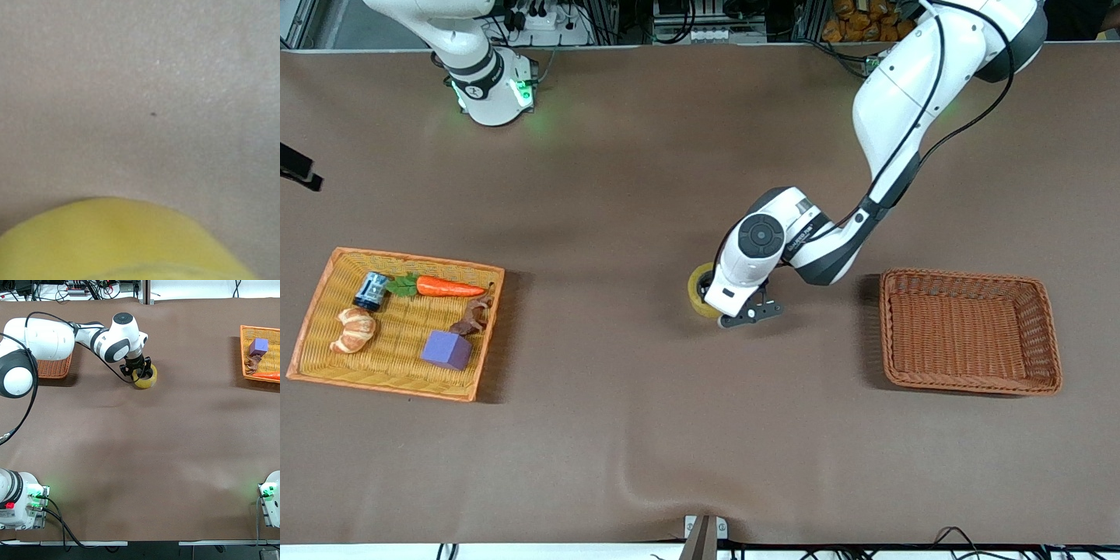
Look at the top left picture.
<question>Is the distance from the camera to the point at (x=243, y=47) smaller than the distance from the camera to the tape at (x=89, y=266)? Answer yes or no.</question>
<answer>no</answer>
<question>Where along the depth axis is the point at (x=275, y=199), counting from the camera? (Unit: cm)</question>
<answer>16.6</answer>
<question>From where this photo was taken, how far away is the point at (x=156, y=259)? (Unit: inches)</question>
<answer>4.5</answer>
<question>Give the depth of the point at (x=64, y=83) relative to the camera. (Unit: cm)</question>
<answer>13.8</answer>
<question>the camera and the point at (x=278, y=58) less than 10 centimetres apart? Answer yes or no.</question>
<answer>no</answer>
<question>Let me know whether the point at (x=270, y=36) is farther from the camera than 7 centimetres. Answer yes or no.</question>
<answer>yes</answer>
